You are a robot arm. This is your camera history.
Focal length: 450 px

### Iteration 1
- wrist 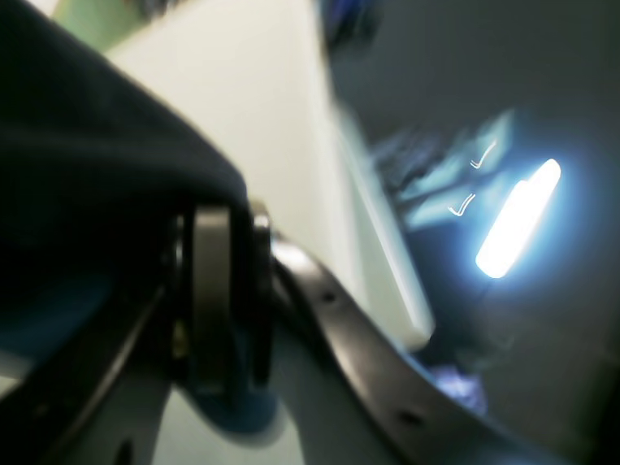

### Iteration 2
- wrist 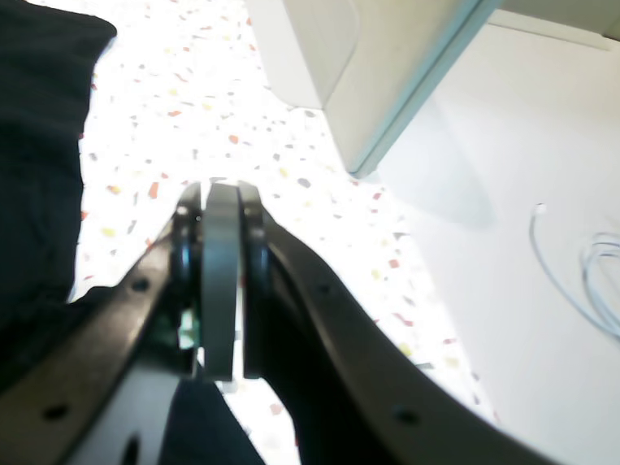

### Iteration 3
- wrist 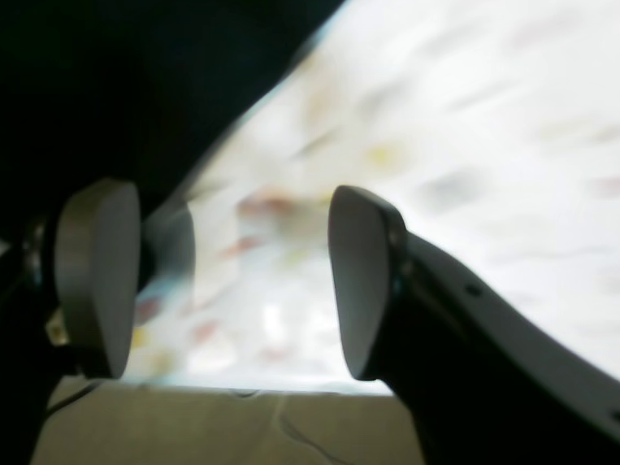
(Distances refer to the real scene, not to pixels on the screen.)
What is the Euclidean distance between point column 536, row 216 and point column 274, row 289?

About 9.7 centimeters.

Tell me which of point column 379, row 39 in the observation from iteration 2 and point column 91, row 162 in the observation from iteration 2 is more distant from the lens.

It's point column 379, row 39 in the observation from iteration 2.

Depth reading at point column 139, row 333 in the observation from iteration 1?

Its depth is about 7.1 centimeters.

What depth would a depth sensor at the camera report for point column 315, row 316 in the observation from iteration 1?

It's roughly 7.6 centimeters from the lens.

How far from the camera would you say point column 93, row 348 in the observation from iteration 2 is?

The camera is 6.3 centimeters from point column 93, row 348 in the observation from iteration 2.

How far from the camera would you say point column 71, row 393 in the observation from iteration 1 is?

The depth is 5.6 centimeters.

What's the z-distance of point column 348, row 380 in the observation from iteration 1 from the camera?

Roughly 6.3 centimeters from the viewpoint.

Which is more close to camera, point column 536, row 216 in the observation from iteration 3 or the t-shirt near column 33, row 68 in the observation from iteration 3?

The t-shirt near column 33, row 68 in the observation from iteration 3, I think.

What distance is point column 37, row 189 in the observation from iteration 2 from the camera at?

The camera is 31.8 centimeters from point column 37, row 189 in the observation from iteration 2.

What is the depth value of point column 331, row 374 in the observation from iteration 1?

Its depth is about 6.7 centimeters.

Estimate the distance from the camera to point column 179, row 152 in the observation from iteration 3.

That's 15.5 centimeters.

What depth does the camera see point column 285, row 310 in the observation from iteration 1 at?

The camera is 8.4 centimeters from point column 285, row 310 in the observation from iteration 1.

